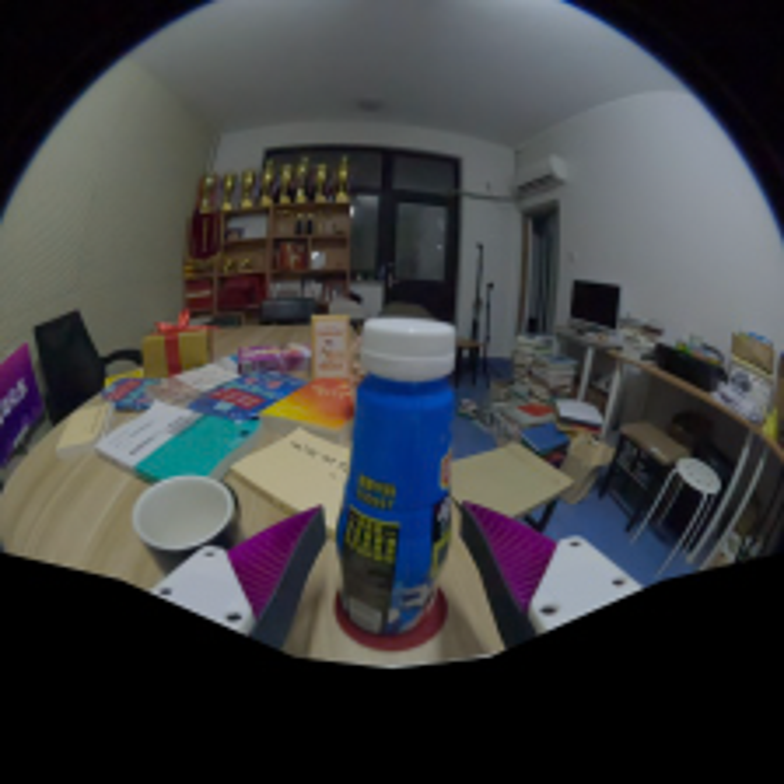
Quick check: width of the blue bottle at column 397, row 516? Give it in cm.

roughly 4.2 centimeters

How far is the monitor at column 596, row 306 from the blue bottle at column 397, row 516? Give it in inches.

Close to 103.0 inches.

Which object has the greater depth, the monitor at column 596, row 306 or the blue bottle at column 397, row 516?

The monitor is farther.

